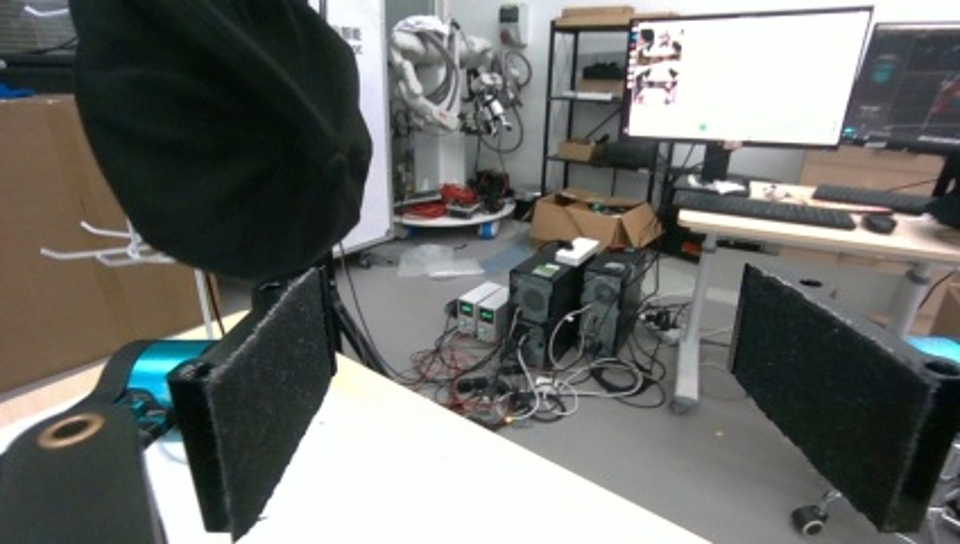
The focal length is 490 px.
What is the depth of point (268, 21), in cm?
35.0
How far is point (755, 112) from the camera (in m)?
1.403
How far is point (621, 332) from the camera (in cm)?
174.9
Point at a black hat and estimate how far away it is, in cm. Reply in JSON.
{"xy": [218, 85], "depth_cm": 30.9}
